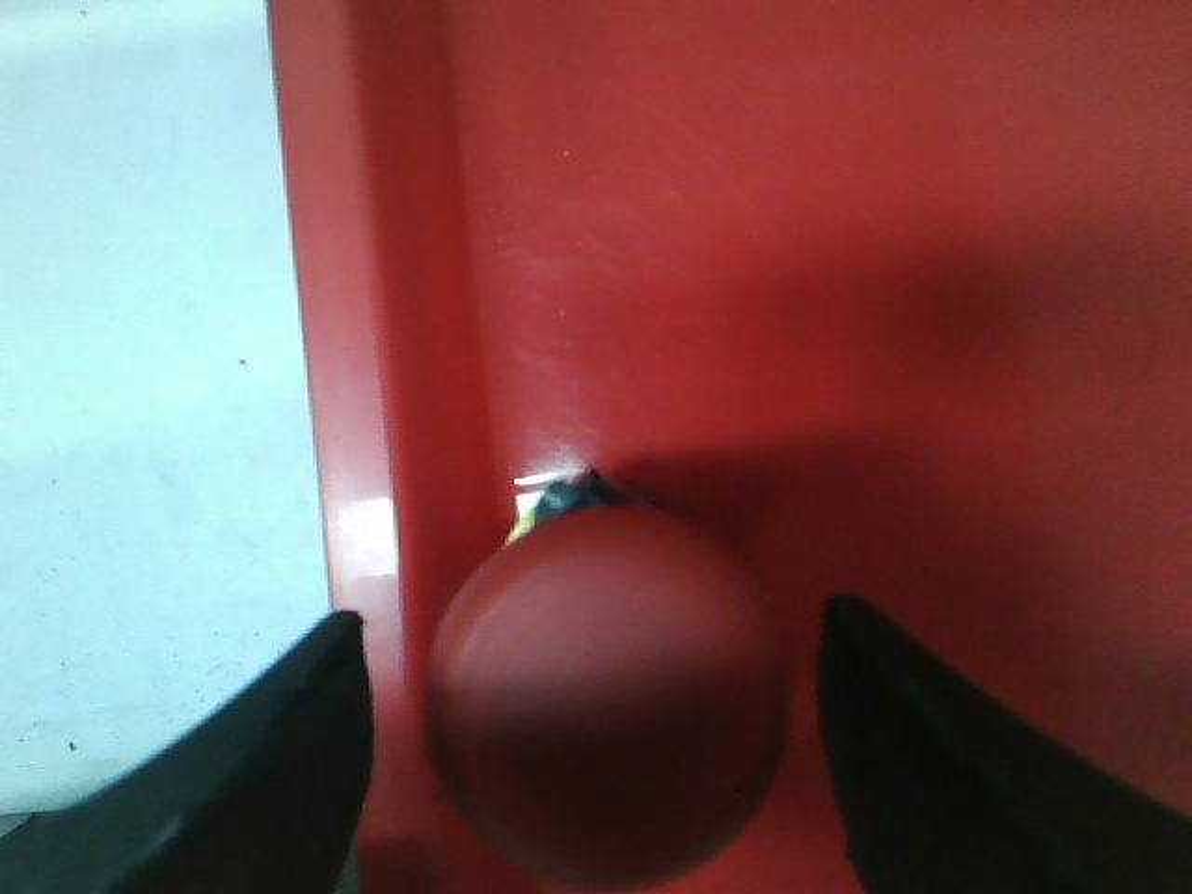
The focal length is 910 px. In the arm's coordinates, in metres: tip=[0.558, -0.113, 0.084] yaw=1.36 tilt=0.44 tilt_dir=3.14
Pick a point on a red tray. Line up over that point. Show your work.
Red tray: at (833, 265)
Spot straight below the gripper: (613, 677)
Gap right in the image ~ 0.037 m
Gap up in the image ~ 0.064 m
Image right, in the arm's axes = (cos(yaw), sin(yaw)) = (cos(1.36), sin(1.36)) = (0.209, 0.978)
Image up, in the arm's axes = (-sin(yaw), cos(yaw)) = (-0.978, 0.209)
Move = gap right * image right + gap up * image up = 0.037 * (0.209, 0.978) + 0.064 * (-0.978, 0.209) = (-0.055, 0.050) m
Target = tip + move = (0.558, -0.113) + (-0.055, 0.050) = (0.503, -0.063) m
Distance to move = sqrt((-0.055)**2 + 0.050**2) = 0.074 m
Lined up before moving (within 0.02 m)? 0.074 >= 0.02, so no
